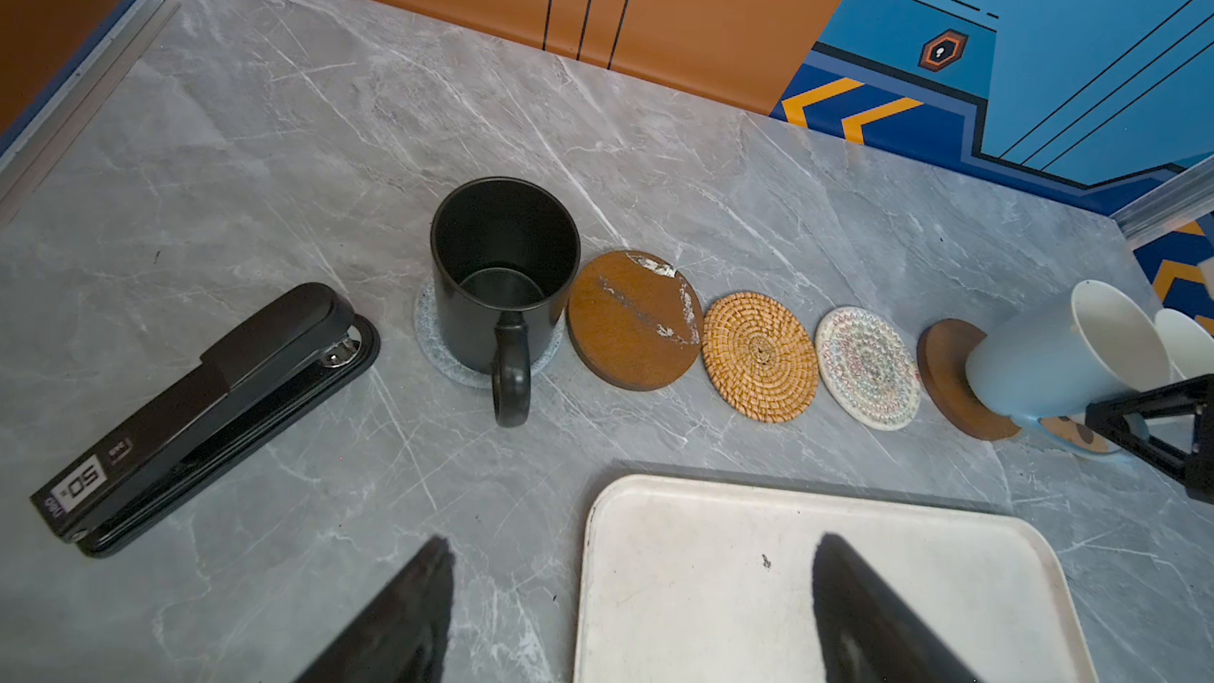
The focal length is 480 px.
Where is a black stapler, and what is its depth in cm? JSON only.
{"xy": [302, 347], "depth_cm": 25.7}
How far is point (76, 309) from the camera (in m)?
0.279
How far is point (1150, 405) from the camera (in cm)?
30.9
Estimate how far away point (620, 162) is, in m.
0.457
